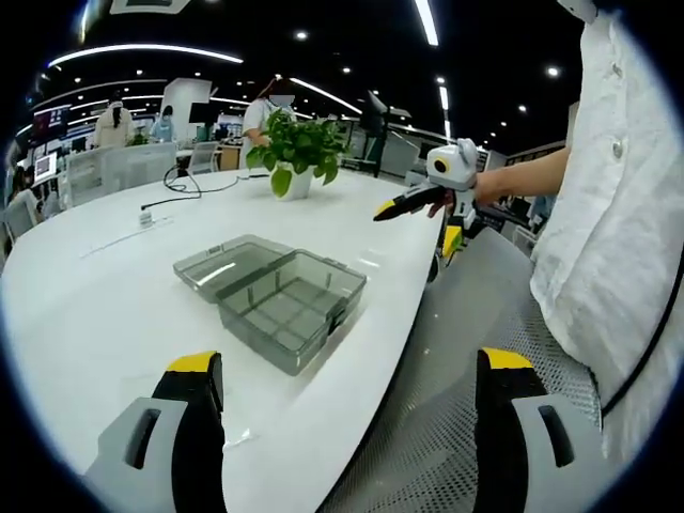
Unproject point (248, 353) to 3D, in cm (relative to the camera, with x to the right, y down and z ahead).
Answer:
(-10.5, 10.4, 20.7)

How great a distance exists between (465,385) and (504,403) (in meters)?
0.127

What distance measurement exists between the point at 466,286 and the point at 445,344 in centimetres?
9.4

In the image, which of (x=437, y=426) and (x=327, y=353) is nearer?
(x=437, y=426)

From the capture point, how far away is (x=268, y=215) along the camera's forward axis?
58.1cm

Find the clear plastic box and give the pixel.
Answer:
(291, 311)

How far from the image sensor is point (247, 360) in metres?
0.198

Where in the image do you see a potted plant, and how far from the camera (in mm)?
(295, 150), 659 mm

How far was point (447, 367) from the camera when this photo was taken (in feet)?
0.645

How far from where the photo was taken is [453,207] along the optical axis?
357 mm

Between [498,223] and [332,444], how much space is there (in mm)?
3078

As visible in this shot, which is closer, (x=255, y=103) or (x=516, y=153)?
(x=255, y=103)

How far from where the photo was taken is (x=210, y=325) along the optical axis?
8.78 inches

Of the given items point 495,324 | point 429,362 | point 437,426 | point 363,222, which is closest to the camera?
point 437,426

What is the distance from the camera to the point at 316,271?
334 millimetres

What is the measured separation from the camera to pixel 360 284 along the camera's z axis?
28.4 centimetres

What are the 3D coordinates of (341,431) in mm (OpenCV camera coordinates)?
(-5, 153, 153)

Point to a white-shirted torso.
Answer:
(609, 215)

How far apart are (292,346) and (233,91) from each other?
6201mm

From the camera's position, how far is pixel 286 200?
73.5 centimetres
